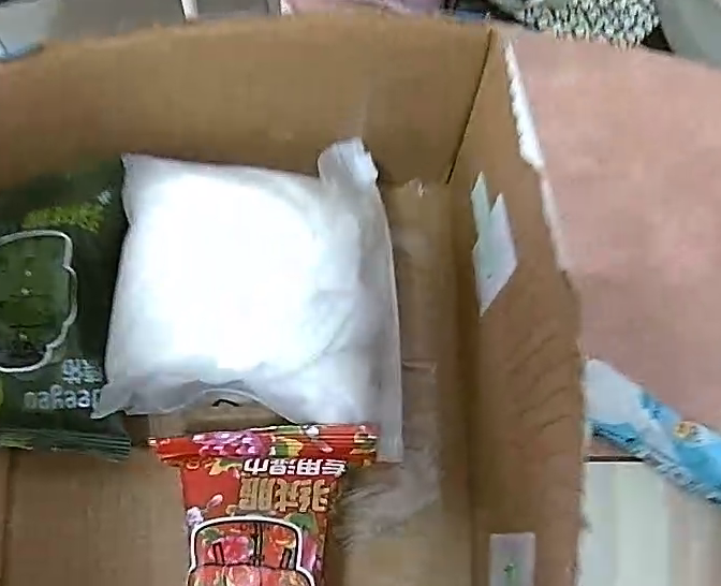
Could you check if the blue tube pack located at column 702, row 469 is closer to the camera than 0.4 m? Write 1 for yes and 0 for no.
1

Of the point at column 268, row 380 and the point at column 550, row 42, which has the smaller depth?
the point at column 268, row 380

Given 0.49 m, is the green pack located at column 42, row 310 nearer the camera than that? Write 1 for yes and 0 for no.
1

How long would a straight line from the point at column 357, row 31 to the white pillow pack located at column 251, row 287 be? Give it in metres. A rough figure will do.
0.10 m

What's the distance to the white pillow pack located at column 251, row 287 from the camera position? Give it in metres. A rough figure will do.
0.23 m

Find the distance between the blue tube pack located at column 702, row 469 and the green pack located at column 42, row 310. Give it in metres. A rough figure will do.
0.28 m

